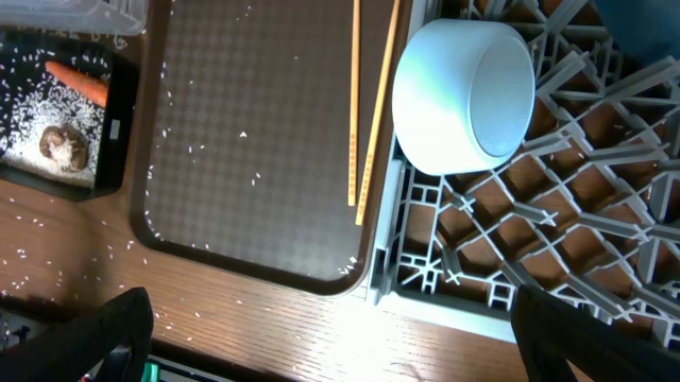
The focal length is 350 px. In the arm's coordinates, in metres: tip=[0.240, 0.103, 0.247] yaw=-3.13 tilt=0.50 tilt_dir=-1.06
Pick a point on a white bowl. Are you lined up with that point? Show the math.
White bowl: at (463, 79)
Going straight down, the gripper lands at: (395, 235)
Offset right in the picture ≈ 0.046 m
Offset up in the picture ≈ 0.103 m
Picture right, in the arm's axes = (cos(yaw), sin(yaw)) = (cos(-3.13), sin(-3.13)) = (-1.000, -0.012)
Picture up, in the arm's axes = (-sin(yaw), cos(yaw)) = (0.012, -1.000)
Move = offset right × picture right + offset up × picture up = 0.046 × (-1.000, -0.012) + 0.103 × (0.012, -1.000) = (-0.045, -0.104) m
Target = tip + move = (0.240, 0.103) + (-0.045, -0.104) = (0.195, -0.001) m
Distance to move = √((-0.045)² + (-0.104)²) = 0.113 m
Lined up (within 0.02 m)? 0.113 ≥ 0.02, so no
